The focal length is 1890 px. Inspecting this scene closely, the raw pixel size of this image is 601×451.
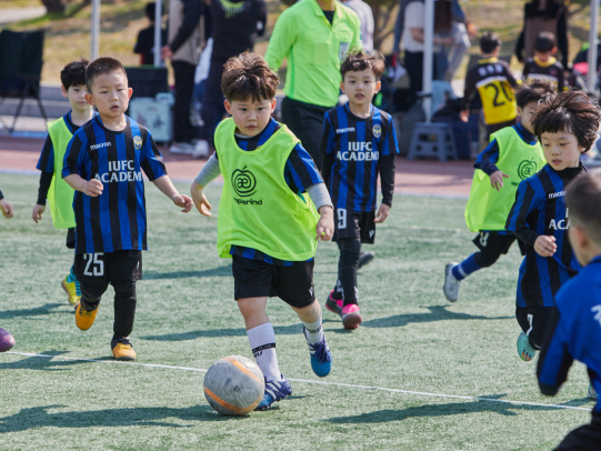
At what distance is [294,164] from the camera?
8.28 meters

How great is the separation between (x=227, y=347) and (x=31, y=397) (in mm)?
2101

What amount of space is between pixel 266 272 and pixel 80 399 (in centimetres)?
98

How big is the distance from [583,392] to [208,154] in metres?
20.8

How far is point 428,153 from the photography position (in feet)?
93.6

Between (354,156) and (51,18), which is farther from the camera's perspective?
(51,18)

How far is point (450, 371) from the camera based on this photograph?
30.5 ft

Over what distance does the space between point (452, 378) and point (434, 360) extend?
65cm

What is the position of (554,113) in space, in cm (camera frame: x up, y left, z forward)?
(49, -111, 820)

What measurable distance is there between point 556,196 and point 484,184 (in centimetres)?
399

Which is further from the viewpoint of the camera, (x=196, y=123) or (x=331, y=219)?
(x=196, y=123)

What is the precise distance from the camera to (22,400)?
26.8ft

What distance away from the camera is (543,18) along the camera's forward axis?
2975cm

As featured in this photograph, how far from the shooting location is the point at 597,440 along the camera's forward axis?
4932 millimetres

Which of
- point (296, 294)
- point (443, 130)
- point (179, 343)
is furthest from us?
point (443, 130)

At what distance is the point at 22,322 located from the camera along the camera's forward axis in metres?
11.2

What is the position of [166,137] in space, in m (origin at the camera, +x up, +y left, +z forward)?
(1.43, 2.18, 30.56)

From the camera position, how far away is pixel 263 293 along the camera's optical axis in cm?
830

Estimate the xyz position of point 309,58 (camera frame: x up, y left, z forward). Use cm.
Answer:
(128, -7, 1441)

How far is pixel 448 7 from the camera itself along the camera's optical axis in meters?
29.8

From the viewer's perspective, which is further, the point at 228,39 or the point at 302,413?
the point at 228,39

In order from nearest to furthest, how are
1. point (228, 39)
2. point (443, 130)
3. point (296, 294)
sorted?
point (296, 294) < point (228, 39) < point (443, 130)

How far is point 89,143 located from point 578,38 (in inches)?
1720
